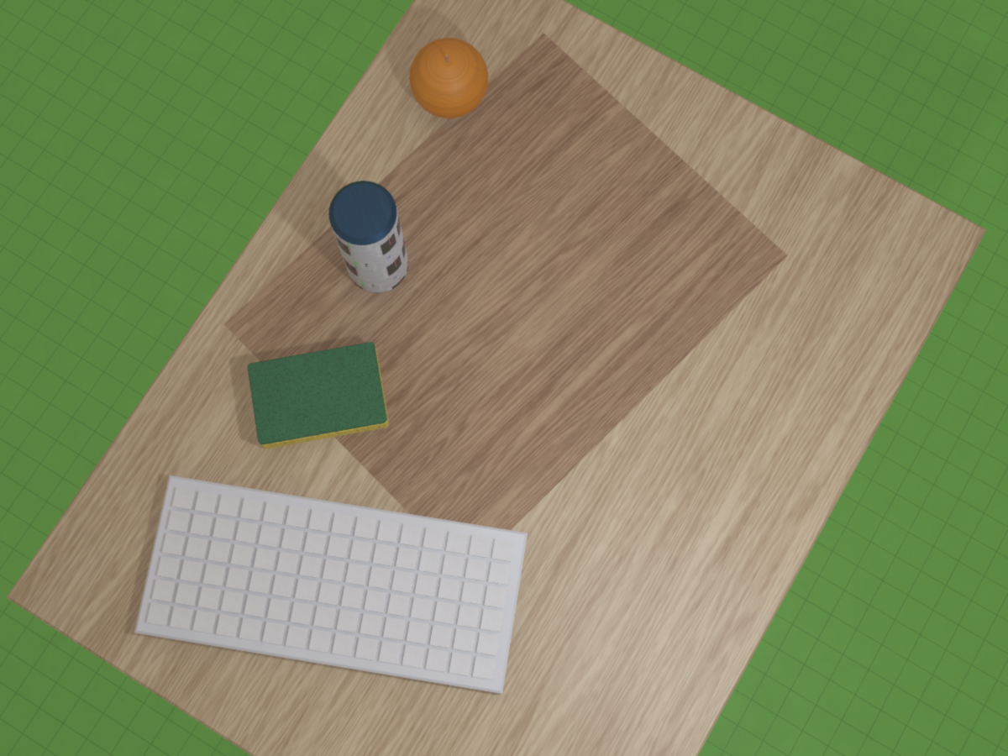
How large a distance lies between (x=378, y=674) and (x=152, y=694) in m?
0.872

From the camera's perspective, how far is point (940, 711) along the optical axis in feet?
6.036

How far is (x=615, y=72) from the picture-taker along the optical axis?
1.210 meters

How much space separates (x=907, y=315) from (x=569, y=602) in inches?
15.07

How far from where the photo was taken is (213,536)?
1.097 meters

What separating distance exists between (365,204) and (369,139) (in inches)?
6.93

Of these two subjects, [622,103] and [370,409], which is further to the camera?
[622,103]

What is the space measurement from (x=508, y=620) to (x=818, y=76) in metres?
1.271

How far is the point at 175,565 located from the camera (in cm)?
109.1

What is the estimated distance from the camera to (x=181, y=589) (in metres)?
1.087

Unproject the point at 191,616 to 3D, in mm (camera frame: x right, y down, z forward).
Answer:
(-252, 193, 1082)

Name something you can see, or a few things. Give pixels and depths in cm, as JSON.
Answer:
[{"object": "sponge", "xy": [317, 395], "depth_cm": 111.6}, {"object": "can", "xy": [370, 235], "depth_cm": 103.3}]

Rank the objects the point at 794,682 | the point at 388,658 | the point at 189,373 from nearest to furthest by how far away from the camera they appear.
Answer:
the point at 388,658, the point at 189,373, the point at 794,682

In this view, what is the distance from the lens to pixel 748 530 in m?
1.114

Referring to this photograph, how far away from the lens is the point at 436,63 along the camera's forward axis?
45.05 inches

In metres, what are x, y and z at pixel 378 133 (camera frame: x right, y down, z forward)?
(-0.112, -0.218, 1.197)

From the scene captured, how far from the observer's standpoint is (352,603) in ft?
3.557

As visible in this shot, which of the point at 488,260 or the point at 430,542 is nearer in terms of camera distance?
the point at 430,542
